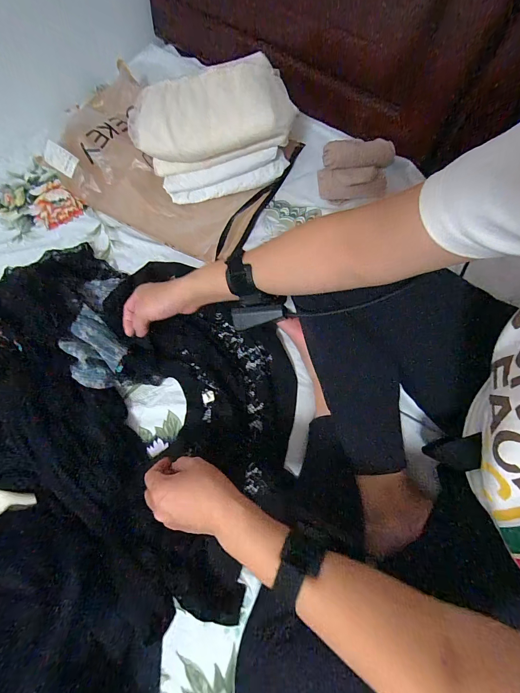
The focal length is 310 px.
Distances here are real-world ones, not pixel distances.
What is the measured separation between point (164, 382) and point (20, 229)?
447mm

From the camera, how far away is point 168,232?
55.4 centimetres

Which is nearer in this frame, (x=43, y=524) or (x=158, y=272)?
(x=43, y=524)

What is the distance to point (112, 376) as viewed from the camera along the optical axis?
1.569ft

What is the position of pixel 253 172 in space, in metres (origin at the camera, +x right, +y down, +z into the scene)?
(-0.014, -0.329, 0.570)

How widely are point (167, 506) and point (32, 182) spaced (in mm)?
724

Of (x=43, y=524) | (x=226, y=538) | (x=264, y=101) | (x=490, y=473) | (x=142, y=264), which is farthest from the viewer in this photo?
(x=142, y=264)

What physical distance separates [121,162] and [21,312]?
0.344 metres

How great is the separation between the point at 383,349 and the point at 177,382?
1.050 ft

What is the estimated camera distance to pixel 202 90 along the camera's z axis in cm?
50.6

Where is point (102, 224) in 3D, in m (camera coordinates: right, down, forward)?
(-0.316, -0.244, 0.604)

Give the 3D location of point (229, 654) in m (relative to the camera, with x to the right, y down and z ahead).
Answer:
(-0.039, 0.392, 0.399)

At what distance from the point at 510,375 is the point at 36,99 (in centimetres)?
99.2

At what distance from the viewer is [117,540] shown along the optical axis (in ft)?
1.312

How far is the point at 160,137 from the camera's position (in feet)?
1.655

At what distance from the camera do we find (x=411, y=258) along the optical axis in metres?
0.285

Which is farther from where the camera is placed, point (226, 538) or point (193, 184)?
point (193, 184)

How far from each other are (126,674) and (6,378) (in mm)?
405

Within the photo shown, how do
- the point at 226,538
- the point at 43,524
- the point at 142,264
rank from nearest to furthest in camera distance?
the point at 226,538
the point at 43,524
the point at 142,264

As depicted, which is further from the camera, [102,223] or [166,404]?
[102,223]

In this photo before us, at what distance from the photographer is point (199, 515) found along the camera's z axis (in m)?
0.317

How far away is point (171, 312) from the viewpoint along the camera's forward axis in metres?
0.410

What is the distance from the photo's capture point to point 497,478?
10.08 inches
